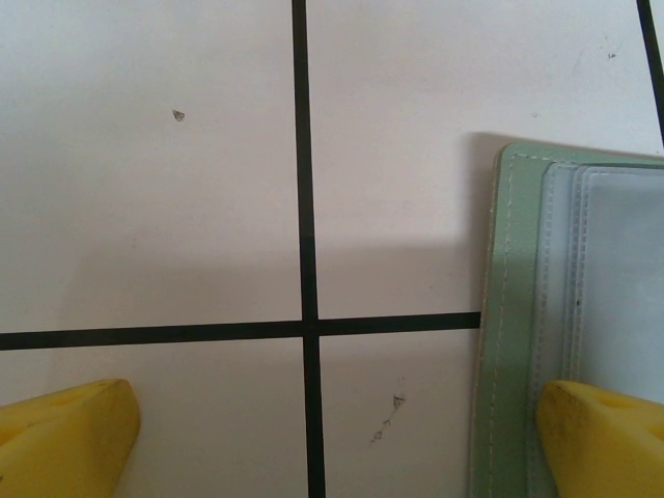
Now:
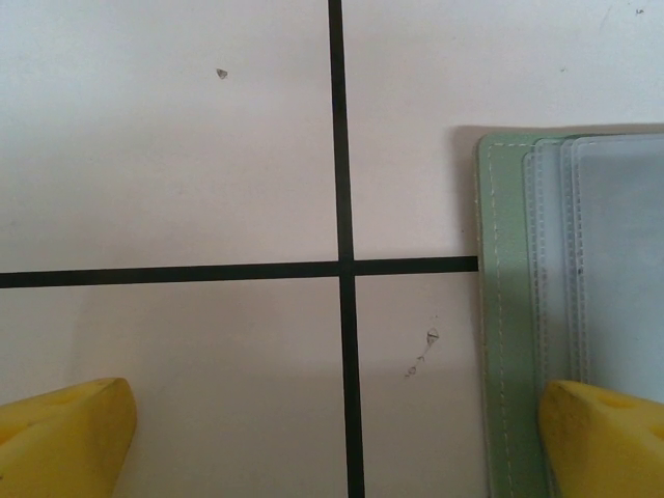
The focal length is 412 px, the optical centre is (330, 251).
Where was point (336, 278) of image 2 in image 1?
[300, 339]
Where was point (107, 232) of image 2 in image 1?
[55, 291]
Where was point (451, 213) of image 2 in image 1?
[420, 268]
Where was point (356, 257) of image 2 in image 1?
[320, 317]
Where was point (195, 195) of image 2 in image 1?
[150, 250]
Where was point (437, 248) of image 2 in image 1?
[404, 306]
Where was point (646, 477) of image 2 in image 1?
on the gripper
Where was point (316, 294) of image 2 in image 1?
[279, 356]
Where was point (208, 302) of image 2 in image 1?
[164, 366]
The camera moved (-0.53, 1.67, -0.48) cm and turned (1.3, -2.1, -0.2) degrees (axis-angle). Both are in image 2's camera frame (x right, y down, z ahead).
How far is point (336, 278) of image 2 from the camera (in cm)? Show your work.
Match in image 1: (300, 339)
Lens distortion: small
With the camera's turn undone = (300, 339) rotated by (-1.3, 2.1, 0.2) degrees = (315, 349)
Parallax in y = 349 - 278 = 71 px
Pixels from centre = 349 - 251 = 98 px
Depth = (focal length * move down - pixels from centre * move ahead) / parallax = (412 * 1.67 - 98 * (-0.48)) / 71 = (688.04 - (-47.04)) / 71 = 735.08 / 71 = 10.4 cm
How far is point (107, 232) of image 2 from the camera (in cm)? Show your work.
Match in image 1: (55, 291)
Lens distortion: small
With the camera's turn undone = (55, 291) rotated by (-1.3, 2.1, 0.2) degrees = (76, 299)
Parallax in y = 299 - 232 = 67 px
Pixels from centre = 299 - 251 = 48 px
Depth = (focal length * move down - pixels from centre * move ahead) / parallax = (412 * 1.67 - 48 * (-0.48)) / 67 = (688.04 - (-23.04)) / 67 = 711.08 / 67 = 10.6 cm
